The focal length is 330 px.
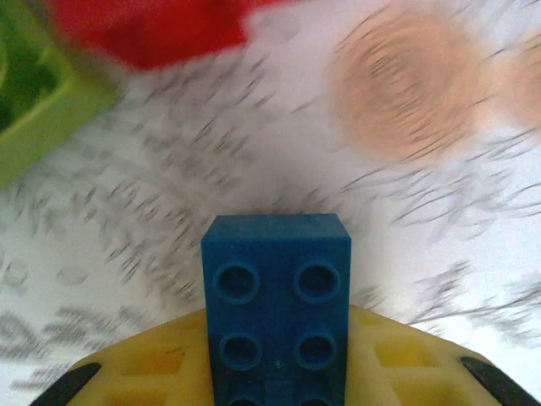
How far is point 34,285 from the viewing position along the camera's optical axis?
0.10 meters

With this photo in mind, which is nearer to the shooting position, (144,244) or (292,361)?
(292,361)

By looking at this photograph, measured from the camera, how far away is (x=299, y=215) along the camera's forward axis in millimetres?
87

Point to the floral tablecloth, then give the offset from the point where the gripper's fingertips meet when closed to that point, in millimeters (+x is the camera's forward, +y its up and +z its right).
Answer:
(254, 161), offset (-4, 46, -7)

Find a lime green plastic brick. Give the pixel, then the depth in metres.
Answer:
(38, 94), 0.069 metres

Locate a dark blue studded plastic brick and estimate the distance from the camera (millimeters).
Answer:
(276, 280), 70 millimeters

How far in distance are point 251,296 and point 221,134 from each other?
0.04 metres

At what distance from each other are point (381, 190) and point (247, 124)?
4.1cm

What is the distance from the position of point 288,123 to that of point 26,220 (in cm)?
7.9

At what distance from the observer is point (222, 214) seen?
0.303 feet

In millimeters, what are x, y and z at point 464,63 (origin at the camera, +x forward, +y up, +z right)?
(84, 36, 49)

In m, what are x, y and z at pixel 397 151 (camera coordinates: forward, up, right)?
(0.088, 0.014, 0.033)

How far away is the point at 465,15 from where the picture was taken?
8.2 centimetres

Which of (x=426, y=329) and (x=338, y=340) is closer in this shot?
(x=338, y=340)

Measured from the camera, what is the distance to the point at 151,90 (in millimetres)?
87

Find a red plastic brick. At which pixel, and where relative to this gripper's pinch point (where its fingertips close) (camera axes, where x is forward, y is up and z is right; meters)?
(153, 29), offset (-0.031, 0.068, -0.025)

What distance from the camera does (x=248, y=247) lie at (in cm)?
6.9

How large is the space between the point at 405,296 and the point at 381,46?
6.9 centimetres

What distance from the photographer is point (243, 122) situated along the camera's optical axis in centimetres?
8.8

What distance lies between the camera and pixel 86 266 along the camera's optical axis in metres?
0.10

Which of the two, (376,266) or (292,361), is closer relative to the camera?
(292,361)
